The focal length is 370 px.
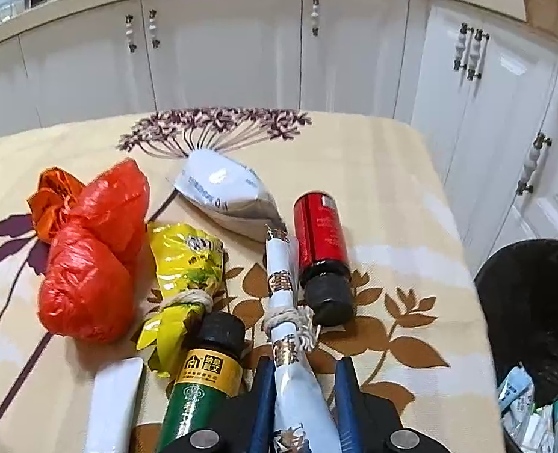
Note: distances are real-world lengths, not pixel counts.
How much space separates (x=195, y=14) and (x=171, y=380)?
40.09 inches

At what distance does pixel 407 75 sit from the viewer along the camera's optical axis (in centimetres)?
101.0

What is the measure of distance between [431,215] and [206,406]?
6.66 inches

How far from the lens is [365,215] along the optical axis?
8.40 inches

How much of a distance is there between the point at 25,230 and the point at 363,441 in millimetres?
260

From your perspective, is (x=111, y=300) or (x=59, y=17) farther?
(x=59, y=17)

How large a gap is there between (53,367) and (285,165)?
0.638 ft

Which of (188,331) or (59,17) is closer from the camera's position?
(188,331)

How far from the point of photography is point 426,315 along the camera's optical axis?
156 mm

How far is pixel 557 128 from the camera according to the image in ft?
1.45

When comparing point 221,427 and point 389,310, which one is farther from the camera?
point 389,310

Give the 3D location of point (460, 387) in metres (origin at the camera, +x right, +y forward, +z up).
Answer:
(0.074, 0.128, -0.064)

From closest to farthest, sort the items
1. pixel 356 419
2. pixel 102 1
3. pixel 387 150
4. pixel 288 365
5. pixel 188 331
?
pixel 356 419 → pixel 288 365 → pixel 188 331 → pixel 387 150 → pixel 102 1

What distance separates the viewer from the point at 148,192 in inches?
7.30

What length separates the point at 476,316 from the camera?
0.15 meters

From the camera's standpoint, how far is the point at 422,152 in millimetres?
274

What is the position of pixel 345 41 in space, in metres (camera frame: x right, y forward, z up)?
(0.176, 0.956, 0.533)

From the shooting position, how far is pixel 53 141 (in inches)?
13.42

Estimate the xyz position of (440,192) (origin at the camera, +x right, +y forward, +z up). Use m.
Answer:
(0.106, 0.230, 0.025)

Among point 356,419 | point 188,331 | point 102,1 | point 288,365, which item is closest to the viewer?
point 356,419

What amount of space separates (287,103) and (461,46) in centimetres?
55.1

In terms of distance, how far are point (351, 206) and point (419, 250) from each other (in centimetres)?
5.1

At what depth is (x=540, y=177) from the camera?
0.49 metres
